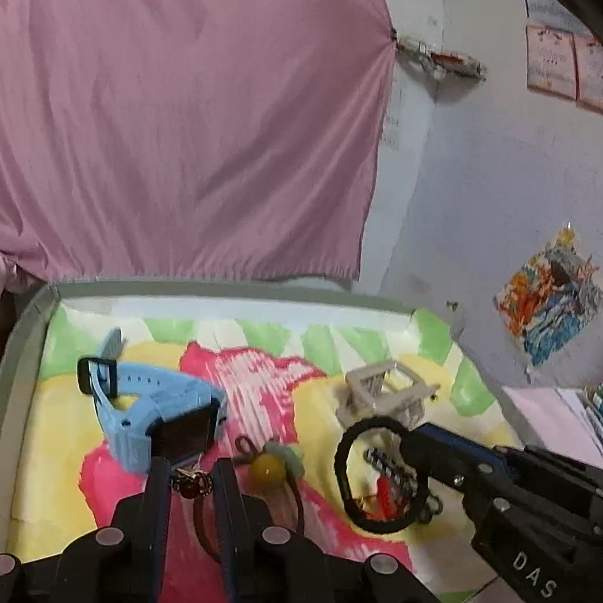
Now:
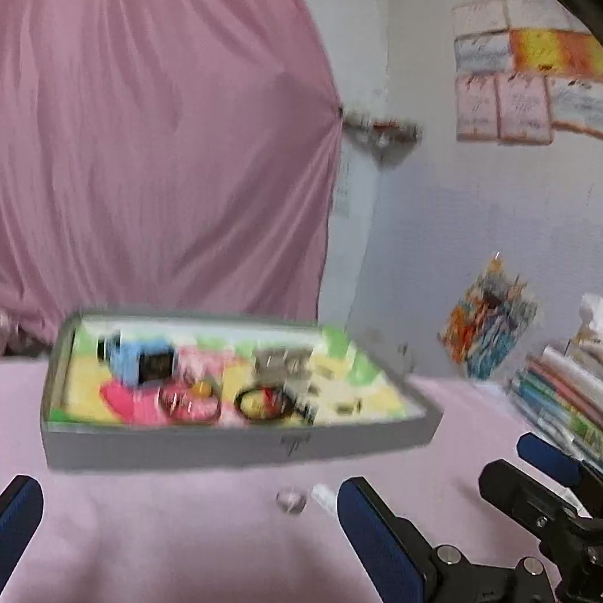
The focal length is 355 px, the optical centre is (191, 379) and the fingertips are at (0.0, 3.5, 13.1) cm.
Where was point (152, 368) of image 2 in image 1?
[174, 443]
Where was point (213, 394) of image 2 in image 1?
[289, 478]
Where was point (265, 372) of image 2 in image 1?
[362, 410]
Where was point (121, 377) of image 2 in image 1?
[120, 458]
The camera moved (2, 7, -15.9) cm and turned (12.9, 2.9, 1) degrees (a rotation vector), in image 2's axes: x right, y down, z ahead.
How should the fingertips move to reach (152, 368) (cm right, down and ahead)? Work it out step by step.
Match in image 1: (174, 443)
Lens distortion: small
Corrected for the turn = (174, 443) rotated by (-12.9, -2.9, -1) degrees = (156, 531)
Shift in y = 531 - 368 = 163 px
Pixels from centre = 531 - 379 = 152 px
Depth = (focal length × move down - pixels from centre × move ahead) / shift = (355 × 7 - 152 × (-15.9)) / 163 = (2485 - (-2416.8)) / 163 = 4901.8 / 163 = 30.1 cm
Right of the camera = (x - centre x) × depth / focal length = (152 - 191) × 30.1 / 355 = -3.3 cm
Down from the camera = (y - centre y) × depth / focal length = (368 - 379) × 30.1 / 355 = -0.9 cm
From the fingertips = (right, down, depth) - fingertips = (-3.3, -0.9, 30.1) - (0.0, 3.5, 13.1) = (-3.3, -4.4, 17.0) cm
Between the fingers? no
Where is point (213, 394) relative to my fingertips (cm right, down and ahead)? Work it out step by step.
Match in image 1: (289, 478)
Lens distortion: small
Corrected for the turn = (289, 478) rotated by (-12.9, -2.9, -1) degrees = (281, 568)
Shift in y = 568 - 394 = 174 px
Pixels from centre = 568 - 379 = 189 px
Depth = (focal length × move down - pixels from centre × move ahead) / shift = (355 × 7 - 189 × (-15.9)) / 174 = (2485 - (-3005.1)) / 174 = 5490.1 / 174 = 31.6 cm
Right of the camera = (x - centre x) × depth / focal length = (213 - 191) × 31.6 / 355 = 2.0 cm
Down from the camera = (y - centre y) × depth / focal length = (394 - 379) × 31.6 / 355 = 1.3 cm
From the fingertips = (right, down, depth) - fingertips = (2.0, 1.3, 31.6) - (0.0, 3.5, 13.1) = (2.0, -2.2, 18.5) cm
Between the fingers? no
